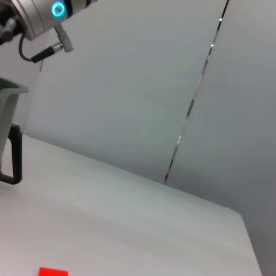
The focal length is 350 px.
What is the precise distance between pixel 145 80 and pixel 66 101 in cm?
20.7

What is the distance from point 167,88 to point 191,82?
0.060 meters

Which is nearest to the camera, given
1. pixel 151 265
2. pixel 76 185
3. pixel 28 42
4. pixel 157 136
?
pixel 151 265

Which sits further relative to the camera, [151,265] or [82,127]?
[82,127]

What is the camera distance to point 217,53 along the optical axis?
0.847m

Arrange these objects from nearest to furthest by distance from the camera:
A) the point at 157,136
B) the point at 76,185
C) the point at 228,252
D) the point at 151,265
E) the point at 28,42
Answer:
the point at 151,265 < the point at 228,252 < the point at 76,185 < the point at 28,42 < the point at 157,136

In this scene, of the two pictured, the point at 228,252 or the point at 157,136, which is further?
the point at 157,136

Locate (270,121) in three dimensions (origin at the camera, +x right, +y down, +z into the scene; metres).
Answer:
(0.323, -0.040, 0.863)

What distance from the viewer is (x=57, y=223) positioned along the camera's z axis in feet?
1.626

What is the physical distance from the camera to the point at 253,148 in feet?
2.875

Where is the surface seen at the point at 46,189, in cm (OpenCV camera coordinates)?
(-15.7, 8.8, 59.9)

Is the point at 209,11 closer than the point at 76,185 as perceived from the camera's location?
No

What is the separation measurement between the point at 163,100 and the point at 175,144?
117mm

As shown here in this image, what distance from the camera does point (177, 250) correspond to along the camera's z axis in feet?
1.747

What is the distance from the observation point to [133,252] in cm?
48.5

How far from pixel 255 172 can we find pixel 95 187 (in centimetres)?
42.8

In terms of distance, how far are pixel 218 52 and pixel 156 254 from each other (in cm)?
53.4

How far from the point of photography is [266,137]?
0.870 metres

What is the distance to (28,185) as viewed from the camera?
595mm

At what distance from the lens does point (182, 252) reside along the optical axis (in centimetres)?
53.3

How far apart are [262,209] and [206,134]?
0.791 ft

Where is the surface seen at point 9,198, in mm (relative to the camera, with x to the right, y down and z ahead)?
(-191, 91, 524)

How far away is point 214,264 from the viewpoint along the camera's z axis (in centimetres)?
52.7
